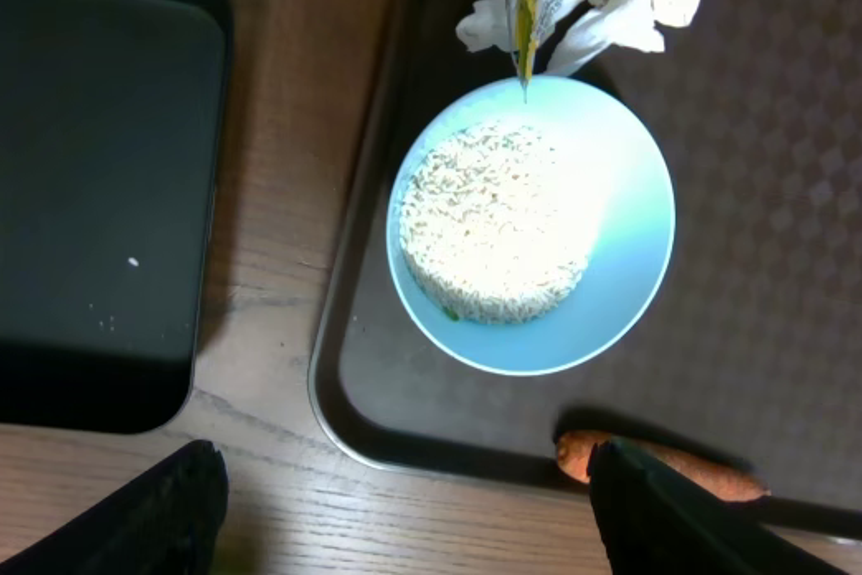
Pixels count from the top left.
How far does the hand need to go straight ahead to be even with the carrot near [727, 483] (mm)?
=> 140
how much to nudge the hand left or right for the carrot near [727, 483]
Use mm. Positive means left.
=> -176
